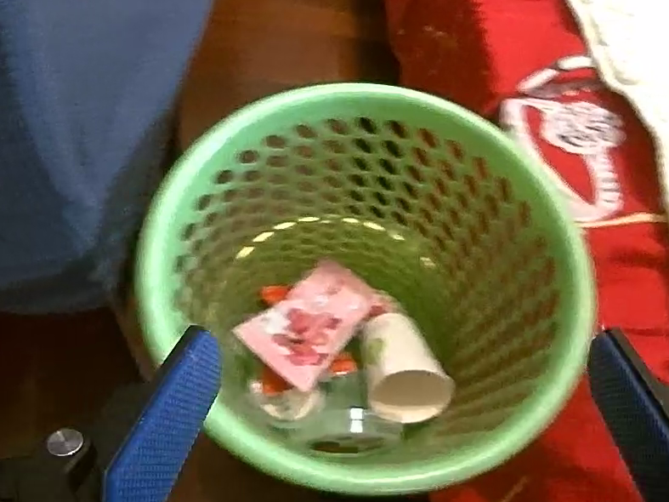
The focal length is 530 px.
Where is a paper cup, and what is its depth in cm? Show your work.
Location: (408, 385)
Edge pixels: (364, 372), (439, 364)
Size in pixels = √((439 − 364)² + (372 − 364)²) = 75 px
Real size ≈ 6.2 cm
Distance from the camera = focal length × real size / size in pixels = 530 × 6.2 / 75 = 43.8 cm
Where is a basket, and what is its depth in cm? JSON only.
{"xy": [403, 185], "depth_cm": 43.1}
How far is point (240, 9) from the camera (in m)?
1.098
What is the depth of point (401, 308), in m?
0.515
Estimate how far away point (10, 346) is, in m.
0.558
